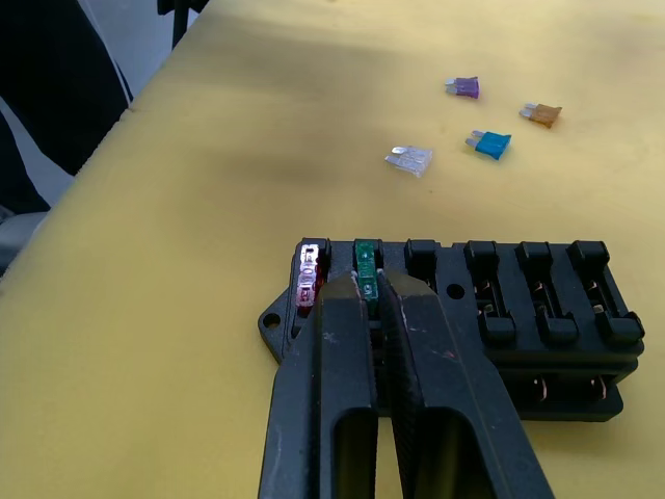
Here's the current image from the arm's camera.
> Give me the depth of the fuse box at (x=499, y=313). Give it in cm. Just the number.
11.5
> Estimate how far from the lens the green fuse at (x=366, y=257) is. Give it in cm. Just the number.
12.2
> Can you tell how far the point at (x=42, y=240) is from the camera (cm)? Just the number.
14.7
